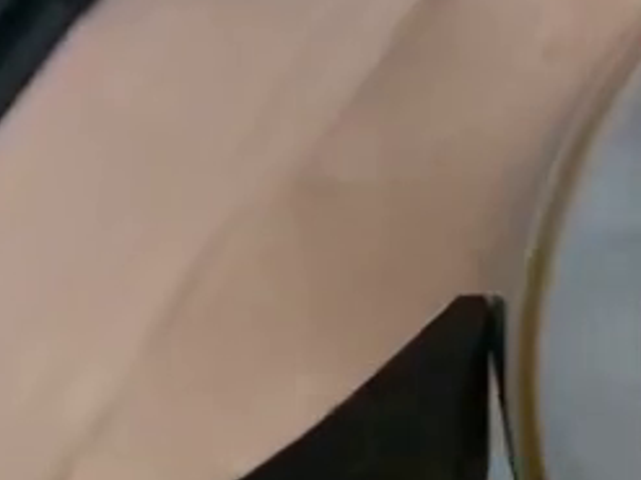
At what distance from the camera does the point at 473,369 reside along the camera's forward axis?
0.082 meters

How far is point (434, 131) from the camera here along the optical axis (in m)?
0.185

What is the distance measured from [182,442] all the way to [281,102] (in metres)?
0.076

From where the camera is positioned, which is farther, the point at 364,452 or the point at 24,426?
the point at 24,426

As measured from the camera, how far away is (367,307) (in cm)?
18.8

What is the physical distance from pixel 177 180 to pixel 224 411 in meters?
0.050

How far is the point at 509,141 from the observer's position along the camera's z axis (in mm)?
184

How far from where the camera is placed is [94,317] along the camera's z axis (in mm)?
192

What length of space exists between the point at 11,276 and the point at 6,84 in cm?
4.0

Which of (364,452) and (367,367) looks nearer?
(364,452)

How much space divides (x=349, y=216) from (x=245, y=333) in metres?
0.033

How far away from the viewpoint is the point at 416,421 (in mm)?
71

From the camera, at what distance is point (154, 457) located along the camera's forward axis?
0.193 meters

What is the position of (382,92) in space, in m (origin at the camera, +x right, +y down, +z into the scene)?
(0.014, -0.033, 0.185)

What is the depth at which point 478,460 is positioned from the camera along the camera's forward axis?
0.280ft

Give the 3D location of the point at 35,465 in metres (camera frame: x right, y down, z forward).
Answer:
(-0.057, 0.047, 0.194)

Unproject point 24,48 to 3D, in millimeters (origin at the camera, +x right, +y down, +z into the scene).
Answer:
(-60, -40, 189)

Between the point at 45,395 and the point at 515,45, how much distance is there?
0.125 m

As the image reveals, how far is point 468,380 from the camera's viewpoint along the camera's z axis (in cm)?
8.0

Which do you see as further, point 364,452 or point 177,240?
point 177,240

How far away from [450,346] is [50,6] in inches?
5.34
